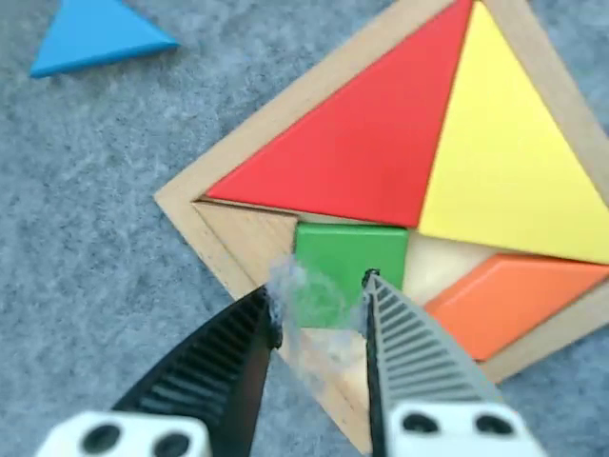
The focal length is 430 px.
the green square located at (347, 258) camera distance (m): 0.137
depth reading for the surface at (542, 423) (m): 0.156
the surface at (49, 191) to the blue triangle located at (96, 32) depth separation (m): 0.022
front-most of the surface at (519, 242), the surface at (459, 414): surface at (459, 414)
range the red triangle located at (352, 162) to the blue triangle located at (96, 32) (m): 0.085
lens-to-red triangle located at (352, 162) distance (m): 0.130
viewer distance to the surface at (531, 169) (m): 0.126
